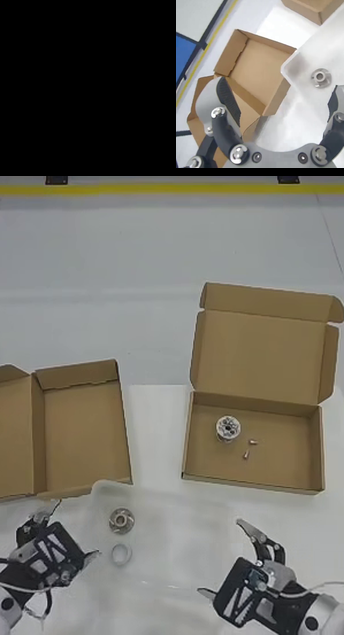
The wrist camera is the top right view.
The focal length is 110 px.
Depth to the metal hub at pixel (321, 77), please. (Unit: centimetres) About 28.1 cm.
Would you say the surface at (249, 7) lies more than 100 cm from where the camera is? yep
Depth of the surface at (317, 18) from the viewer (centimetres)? The surface at (317, 18) sits about 30.2 cm away.
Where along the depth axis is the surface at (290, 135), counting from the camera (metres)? About 0.311 m from the camera.
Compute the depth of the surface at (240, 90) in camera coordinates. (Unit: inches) 16.5 in, roughly.
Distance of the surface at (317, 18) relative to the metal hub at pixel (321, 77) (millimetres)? Somewhere around 180 mm.
